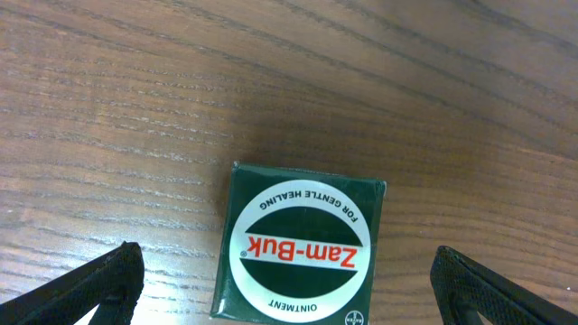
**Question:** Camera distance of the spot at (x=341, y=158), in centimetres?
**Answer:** 14.4

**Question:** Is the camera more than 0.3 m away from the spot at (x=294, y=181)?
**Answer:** no

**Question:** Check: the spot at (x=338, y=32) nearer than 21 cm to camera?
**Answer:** yes

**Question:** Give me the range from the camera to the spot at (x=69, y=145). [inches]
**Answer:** 5.3

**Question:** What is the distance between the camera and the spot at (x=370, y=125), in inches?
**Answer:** 5.8

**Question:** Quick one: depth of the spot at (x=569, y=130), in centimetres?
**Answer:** 15.5

